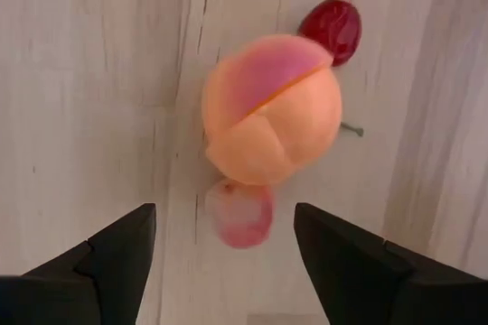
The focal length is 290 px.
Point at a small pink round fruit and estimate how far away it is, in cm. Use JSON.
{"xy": [237, 202], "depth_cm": 12.8}
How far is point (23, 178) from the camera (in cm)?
13.6
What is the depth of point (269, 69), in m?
0.098
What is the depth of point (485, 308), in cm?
4.3
